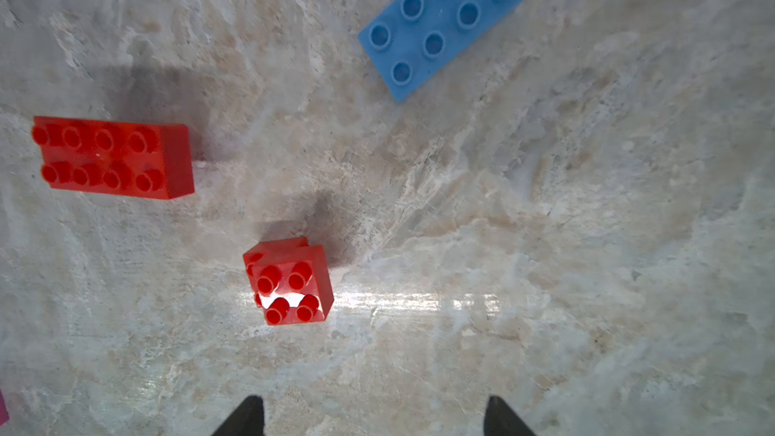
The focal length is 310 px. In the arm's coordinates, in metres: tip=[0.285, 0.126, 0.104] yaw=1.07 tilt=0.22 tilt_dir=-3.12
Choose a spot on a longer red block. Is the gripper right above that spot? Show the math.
Longer red block: at (113, 157)
Going straight down, the gripper lands at: (399, 283)
Offset right in the picture ≈ -0.132 m
Offset up in the picture ≈ 0.068 m
Picture right, in the arm's axes = (cos(yaw), sin(yaw)) = (cos(1.07), sin(1.07)) = (0.480, 0.877)
Picture up, in the arm's axes = (-sin(yaw), cos(yaw)) = (-0.877, 0.480)
Move = offset right · picture right + offset up · picture up = -0.132 · (0.480, 0.877) + 0.068 · (-0.877, 0.480) = (-0.123, -0.083) m
Goal = tip + move = (0.285, 0.126) + (-0.123, -0.083) = (0.162, 0.043) m
Length of the move = √((-0.123)² + (-0.083)²) = 0.148 m
Lined up (within 0.02 m)? 0.148 ≥ 0.02, so no
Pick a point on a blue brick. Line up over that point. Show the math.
Blue brick: at (441, 24)
Going straight down, the gripper lands at: (399, 283)
Offset right in the picture ≈ 0.016 m
Offset up in the picture ≈ 0.119 m
Picture right, in the arm's axes = (cos(yaw), sin(yaw)) = (cos(1.07), sin(1.07)) = (0.480, 0.877)
Picture up, in the arm's axes = (-sin(yaw), cos(yaw)) = (-0.877, 0.480)
Move = offset right · picture right + offset up · picture up = 0.016 · (0.480, 0.877) + 0.119 · (-0.877, 0.480) = (-0.097, 0.071) m
Goal = tip + move = (0.285, 0.126) + (-0.097, 0.071) = (0.188, 0.197) m
Length of the move = √((-0.097)² + 0.071²) = 0.120 m
Lined up before moving (within 0.02 m)? 0.120 ≥ 0.02, so no
